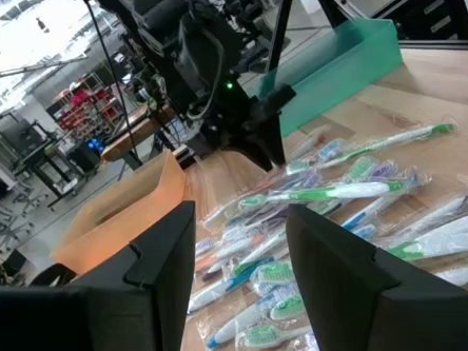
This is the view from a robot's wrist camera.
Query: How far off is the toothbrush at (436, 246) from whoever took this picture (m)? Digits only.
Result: 0.247
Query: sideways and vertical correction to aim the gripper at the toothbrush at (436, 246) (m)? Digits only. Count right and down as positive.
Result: (+0.151, +0.085)
